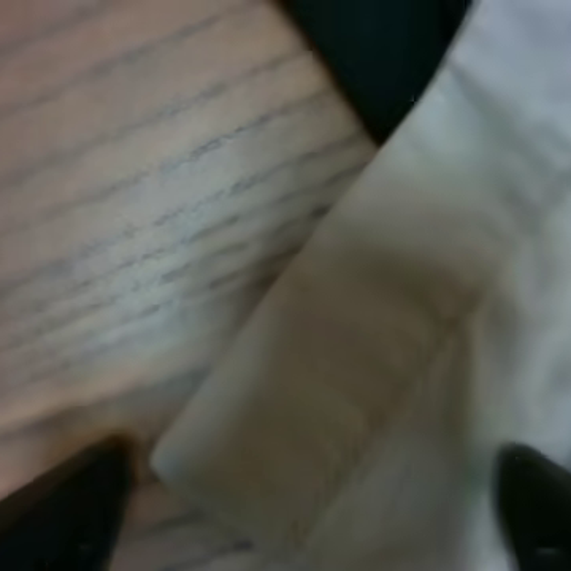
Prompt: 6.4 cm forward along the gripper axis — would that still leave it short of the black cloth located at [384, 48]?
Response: no

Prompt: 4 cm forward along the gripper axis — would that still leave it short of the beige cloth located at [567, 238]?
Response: no

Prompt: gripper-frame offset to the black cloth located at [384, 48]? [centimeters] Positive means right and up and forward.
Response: +1.4, +7.1, +3.4

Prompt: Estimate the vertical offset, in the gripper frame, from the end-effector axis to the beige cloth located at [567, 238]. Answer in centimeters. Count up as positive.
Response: +3.7

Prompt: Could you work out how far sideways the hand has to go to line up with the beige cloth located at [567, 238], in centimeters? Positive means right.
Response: +5.1

